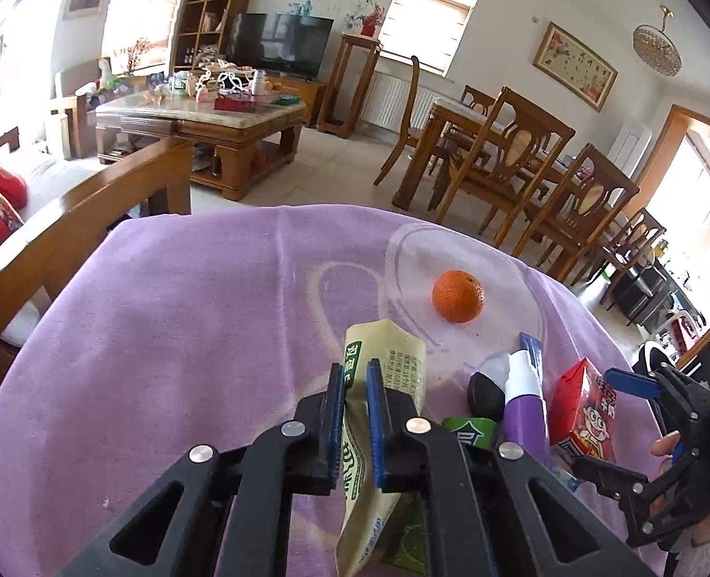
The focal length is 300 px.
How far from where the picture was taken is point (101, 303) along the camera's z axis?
130 mm

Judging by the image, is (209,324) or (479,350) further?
(479,350)

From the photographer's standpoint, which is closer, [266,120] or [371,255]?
[371,255]

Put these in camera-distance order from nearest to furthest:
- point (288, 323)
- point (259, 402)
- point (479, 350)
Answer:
point (259, 402), point (288, 323), point (479, 350)

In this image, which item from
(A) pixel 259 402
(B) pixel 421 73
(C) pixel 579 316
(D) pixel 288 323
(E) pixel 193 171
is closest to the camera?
(A) pixel 259 402

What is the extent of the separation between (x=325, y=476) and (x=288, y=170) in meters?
2.02

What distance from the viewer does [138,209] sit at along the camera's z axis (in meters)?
0.64

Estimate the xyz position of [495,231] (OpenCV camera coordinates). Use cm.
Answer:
(105.8, -43.5, 205.4)

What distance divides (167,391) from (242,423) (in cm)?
4.1

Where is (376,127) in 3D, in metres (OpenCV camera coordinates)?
(0.224, -1.709, 2.823)

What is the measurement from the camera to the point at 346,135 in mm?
2618

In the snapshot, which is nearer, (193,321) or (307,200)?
(193,321)

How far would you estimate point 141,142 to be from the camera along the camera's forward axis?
49.87 inches

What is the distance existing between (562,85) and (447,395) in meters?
3.62

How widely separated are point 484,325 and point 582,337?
13.4 centimetres

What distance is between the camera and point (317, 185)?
1783 mm

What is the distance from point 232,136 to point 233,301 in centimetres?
131.4

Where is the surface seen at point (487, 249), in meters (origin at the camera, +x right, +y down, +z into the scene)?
(0.132, -0.040, 0.275)

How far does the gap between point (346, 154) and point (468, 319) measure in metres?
2.41

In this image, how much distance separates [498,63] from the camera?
2.14m

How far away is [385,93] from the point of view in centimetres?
256.7

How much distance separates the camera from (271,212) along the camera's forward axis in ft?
0.74

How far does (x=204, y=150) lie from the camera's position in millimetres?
1408
